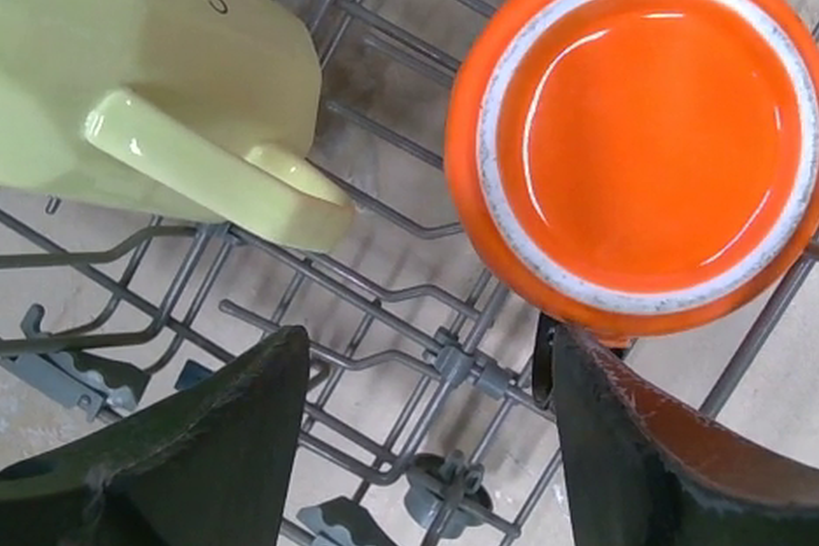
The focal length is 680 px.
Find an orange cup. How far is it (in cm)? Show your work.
Pixel: (643, 133)
Edge pixels: (500, 13), (786, 267)
Span in the image = √((786 - 500)² + (267 - 13)²) = 383 px
Real span ≈ 7.8 cm
Depth = focal length · real span / span in the image = 680 · 7.8 / 383 = 13.8 cm
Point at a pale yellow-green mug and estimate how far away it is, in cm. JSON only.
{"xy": [83, 62], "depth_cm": 14.3}
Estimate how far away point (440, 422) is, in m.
0.279
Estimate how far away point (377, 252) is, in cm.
27.5
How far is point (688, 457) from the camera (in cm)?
7.6
